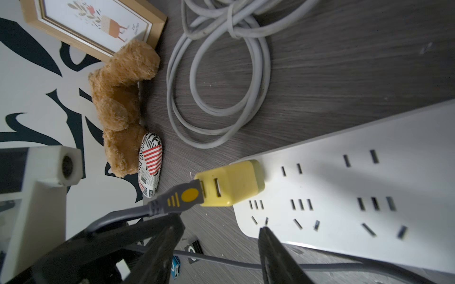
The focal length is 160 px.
How far off are the gripper fingertips from the white power strip near column 357, row 194? Round it.
9 centimeters
Along the approach vector, what's the offset from the TCP to the yellow adapter? Round it.
3 centimeters
Up or down, in the image from the gripper's camera, to point the fingers at the yellow adapter?
Up
